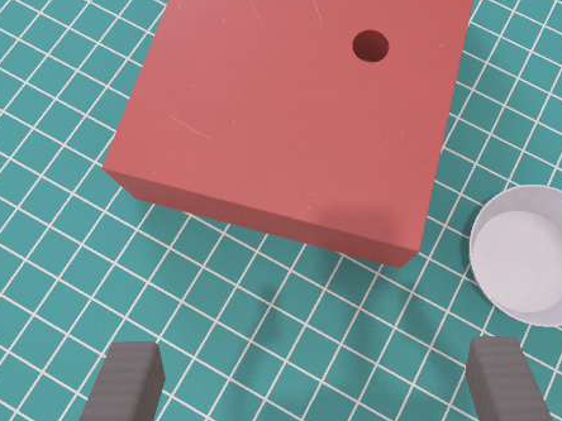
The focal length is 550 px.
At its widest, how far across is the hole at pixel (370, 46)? approximately 0.8 inches
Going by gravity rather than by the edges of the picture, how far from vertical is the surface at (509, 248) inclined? approximately 90 degrees
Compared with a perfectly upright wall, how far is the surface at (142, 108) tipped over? approximately 90 degrees
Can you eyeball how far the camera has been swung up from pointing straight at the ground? approximately 15 degrees
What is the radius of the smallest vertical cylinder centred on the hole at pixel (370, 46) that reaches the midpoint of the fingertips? approximately 6.7 inches
